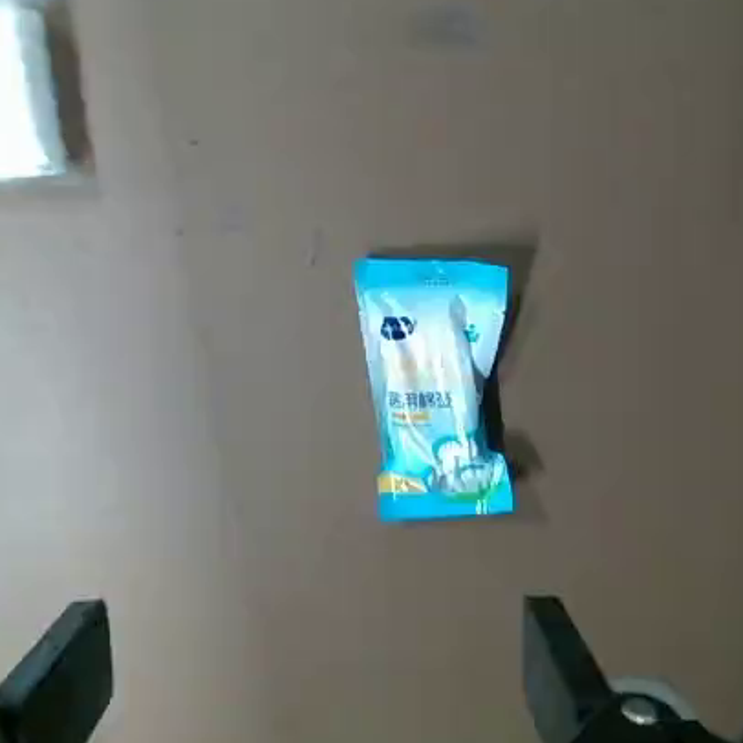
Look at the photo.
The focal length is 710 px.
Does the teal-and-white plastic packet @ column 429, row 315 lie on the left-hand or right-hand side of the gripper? Right
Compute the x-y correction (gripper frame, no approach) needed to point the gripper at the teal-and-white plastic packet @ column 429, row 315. 1.9 inches right / 1.8 inches up
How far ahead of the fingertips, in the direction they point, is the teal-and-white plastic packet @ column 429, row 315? Roughly 11.4 inches
